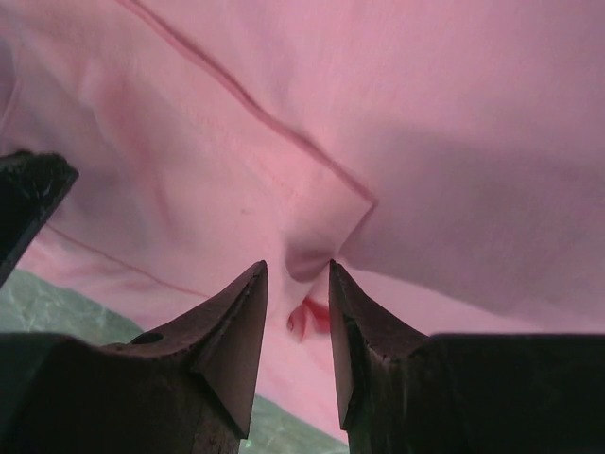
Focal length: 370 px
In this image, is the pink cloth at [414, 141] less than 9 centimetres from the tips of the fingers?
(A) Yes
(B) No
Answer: (A) Yes
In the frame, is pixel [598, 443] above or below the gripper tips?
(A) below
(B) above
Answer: (A) below
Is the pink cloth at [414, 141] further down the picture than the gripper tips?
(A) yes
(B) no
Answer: (B) no
